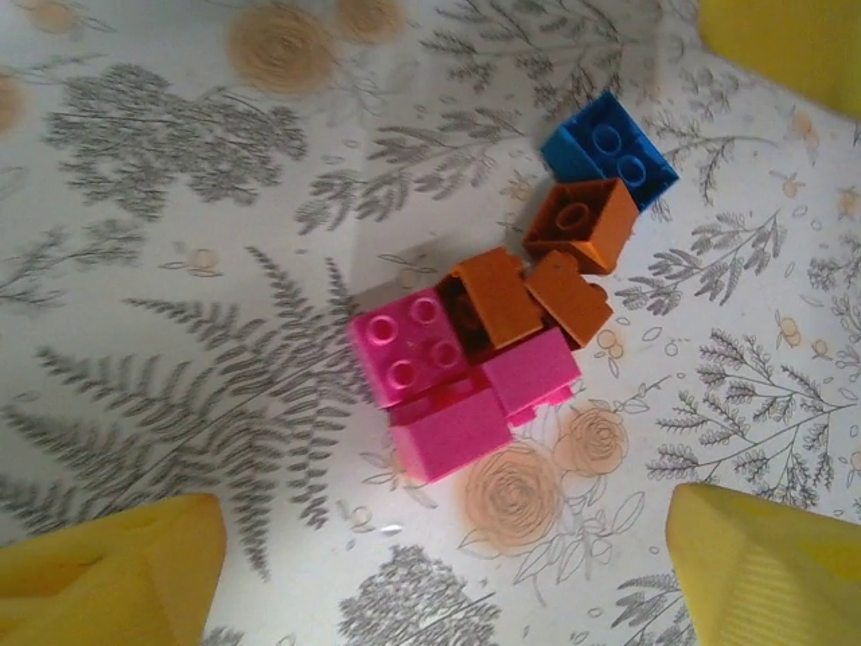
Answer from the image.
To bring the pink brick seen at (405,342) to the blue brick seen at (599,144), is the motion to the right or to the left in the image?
Right
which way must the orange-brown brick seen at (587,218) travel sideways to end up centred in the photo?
Left
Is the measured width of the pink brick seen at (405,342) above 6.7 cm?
No
